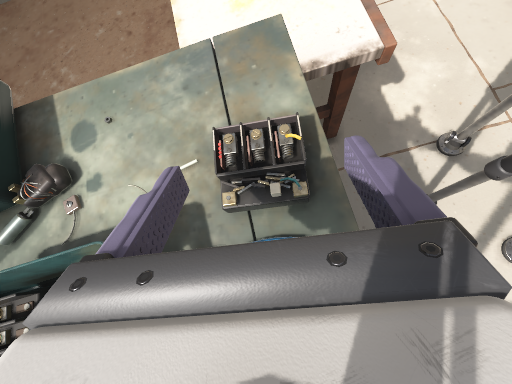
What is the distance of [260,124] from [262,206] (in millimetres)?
75

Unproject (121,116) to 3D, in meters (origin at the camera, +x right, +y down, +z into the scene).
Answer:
(-0.157, -0.088, 0.283)

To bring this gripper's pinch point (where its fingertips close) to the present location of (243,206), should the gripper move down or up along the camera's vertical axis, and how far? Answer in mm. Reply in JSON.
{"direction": "down", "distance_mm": 29}

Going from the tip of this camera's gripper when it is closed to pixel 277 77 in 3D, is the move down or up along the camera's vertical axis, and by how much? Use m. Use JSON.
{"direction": "up", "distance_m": 0.108}

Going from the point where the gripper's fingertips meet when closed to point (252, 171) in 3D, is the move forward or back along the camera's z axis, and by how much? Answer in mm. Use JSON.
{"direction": "forward", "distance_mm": 53}

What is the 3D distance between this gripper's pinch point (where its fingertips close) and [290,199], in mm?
65

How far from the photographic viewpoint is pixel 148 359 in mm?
47

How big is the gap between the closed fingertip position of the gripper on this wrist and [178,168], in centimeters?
5.2

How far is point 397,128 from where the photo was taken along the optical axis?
1.007 m

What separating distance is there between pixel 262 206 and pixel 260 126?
74mm

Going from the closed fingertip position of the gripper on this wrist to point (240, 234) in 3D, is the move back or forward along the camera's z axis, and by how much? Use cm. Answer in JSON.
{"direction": "forward", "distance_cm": 7.3}

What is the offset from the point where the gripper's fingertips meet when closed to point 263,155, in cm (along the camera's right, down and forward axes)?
(0.4, -1.6, 6.0)

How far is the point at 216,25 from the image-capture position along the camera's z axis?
2.110 ft

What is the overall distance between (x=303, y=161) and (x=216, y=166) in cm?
7.4

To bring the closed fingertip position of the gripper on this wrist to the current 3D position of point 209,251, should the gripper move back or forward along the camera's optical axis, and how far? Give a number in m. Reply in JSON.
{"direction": "back", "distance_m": 0.083}

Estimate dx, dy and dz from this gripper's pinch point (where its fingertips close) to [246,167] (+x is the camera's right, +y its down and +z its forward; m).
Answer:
(-0.011, -0.005, 0.056)

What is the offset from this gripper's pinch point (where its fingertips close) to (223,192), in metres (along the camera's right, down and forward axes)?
(-0.032, 0.017, 0.065)

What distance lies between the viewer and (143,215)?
11.5 cm

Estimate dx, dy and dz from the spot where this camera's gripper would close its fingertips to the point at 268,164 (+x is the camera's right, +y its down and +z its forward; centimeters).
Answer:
(0.8, -0.8, 6.5)

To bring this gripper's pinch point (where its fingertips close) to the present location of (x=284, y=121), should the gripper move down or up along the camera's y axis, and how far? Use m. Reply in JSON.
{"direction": "up", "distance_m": 0.048}
